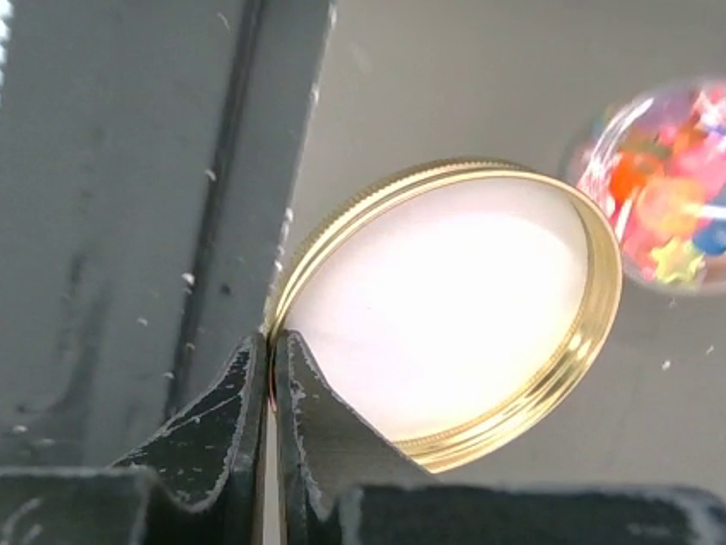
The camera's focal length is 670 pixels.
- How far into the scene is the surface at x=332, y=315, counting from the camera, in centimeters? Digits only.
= 15.4
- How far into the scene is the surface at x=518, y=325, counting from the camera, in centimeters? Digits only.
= 17.1
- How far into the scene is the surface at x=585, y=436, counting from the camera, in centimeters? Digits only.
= 34.3
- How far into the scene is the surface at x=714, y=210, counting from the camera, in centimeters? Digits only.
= 27.5
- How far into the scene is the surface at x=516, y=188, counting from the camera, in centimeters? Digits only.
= 14.8
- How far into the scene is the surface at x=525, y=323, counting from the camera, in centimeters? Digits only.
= 17.1
